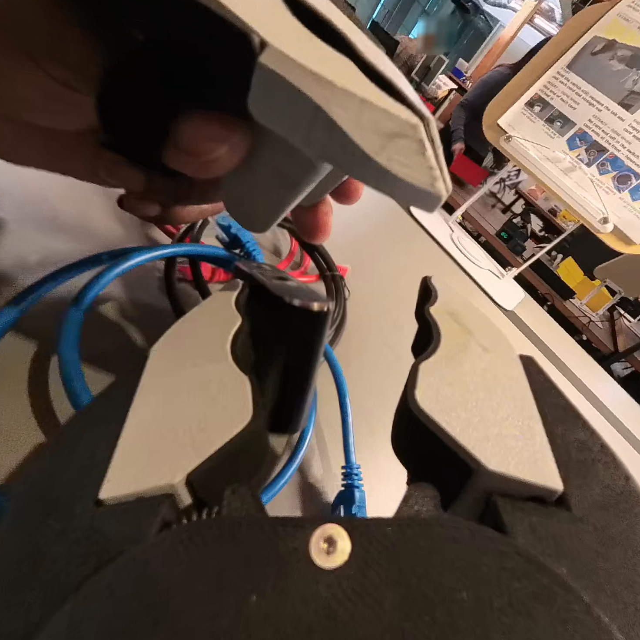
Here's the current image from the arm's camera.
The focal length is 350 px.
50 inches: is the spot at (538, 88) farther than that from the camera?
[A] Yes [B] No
[B]
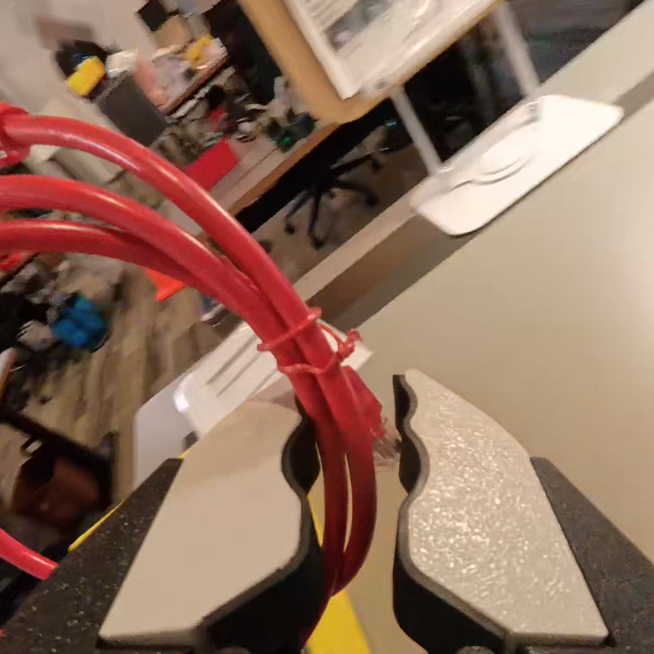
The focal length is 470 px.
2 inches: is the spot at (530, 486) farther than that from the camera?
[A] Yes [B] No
[A]
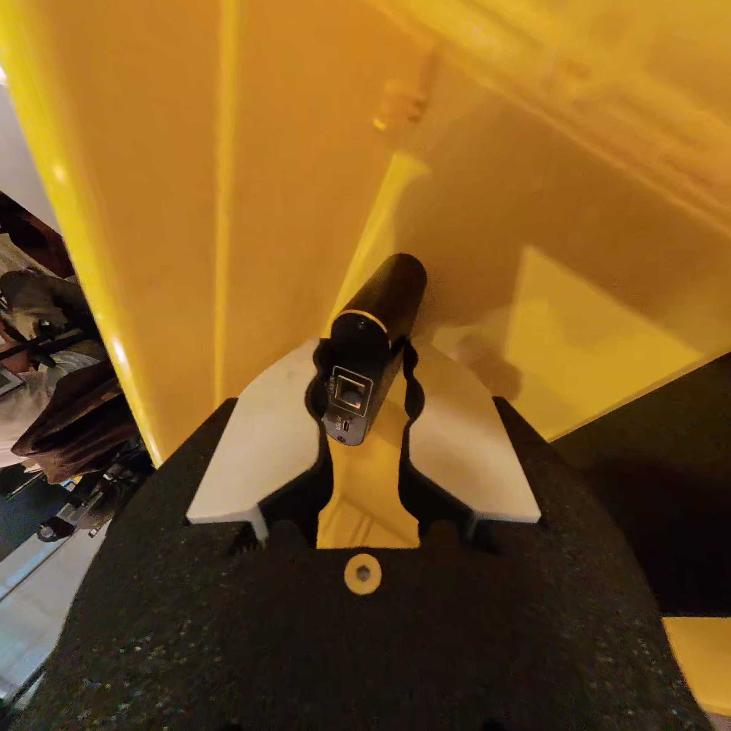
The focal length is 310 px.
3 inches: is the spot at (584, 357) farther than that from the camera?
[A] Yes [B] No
[A]
